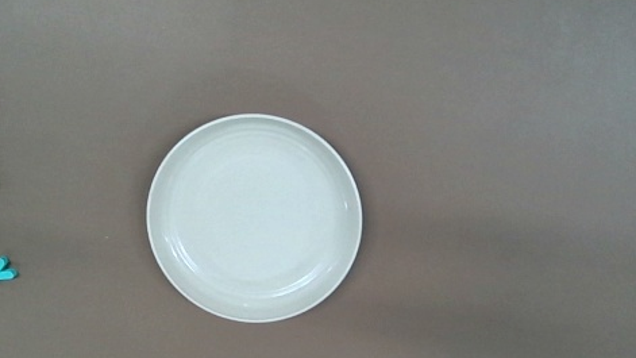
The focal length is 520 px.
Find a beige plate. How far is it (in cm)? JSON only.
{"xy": [255, 215], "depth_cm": 50.1}
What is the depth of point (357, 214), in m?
0.477
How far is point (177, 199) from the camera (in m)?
0.493
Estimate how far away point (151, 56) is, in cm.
46.7
